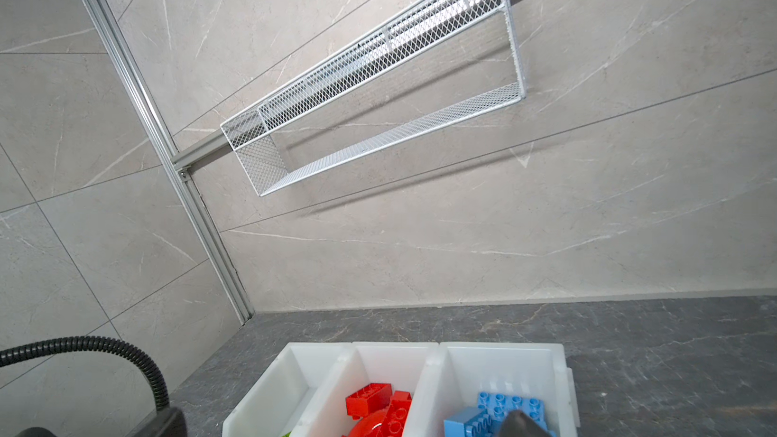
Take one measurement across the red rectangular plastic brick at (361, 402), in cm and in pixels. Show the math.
Physical size ≈ 6.5 cm
Opposite edges: (346, 410), (391, 388)
Size in the image = sqrt((391 - 346)^2 + (410 - 388)^2) = 50 px
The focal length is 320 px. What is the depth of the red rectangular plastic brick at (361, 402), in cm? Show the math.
Depth = focal length * physical size / size in the image = 320 * 6.5 / 50 = 41.6 cm
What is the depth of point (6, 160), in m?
0.59
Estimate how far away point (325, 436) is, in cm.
34.4
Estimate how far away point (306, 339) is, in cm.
64.7
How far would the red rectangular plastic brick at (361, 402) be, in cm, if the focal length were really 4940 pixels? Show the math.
Depth = focal length * physical size / size in the image = 4940 * 6.5 / 50 = 642.2 cm
